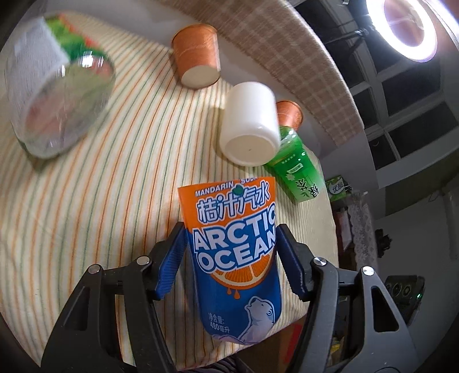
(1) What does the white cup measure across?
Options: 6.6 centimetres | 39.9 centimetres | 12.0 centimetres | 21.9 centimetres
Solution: 6.6 centimetres
